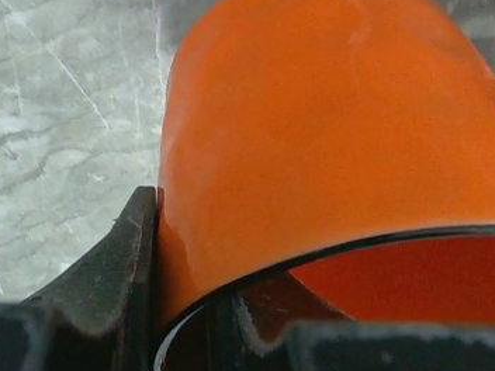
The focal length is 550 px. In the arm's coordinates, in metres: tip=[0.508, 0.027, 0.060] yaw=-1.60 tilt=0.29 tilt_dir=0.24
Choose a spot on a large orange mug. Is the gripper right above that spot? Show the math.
Large orange mug: at (350, 155)
Going straight down, the gripper lands at: (195, 200)
Gap right in the image ~ 0.029 m
Gap up in the image ~ 0.049 m
Image right, in the arm's axes = (cos(yaw), sin(yaw)) = (cos(-1.60), sin(-1.60)) = (-0.029, -1.000)
Image up, in the arm's axes = (-sin(yaw), cos(yaw)) = (1.000, -0.029)
Move = gap right * image right + gap up * image up = 0.029 * (-0.029, -1.000) + 0.049 * (1.000, -0.029) = (0.048, -0.030) m
Target = tip + move = (0.508, 0.027) + (0.048, -0.030) = (0.556, -0.003) m
Length of the move = sqrt(0.048**2 + (-0.030)**2) = 0.057 m
Lined up (within 0.02 m)? 0.057 >= 0.02, so no
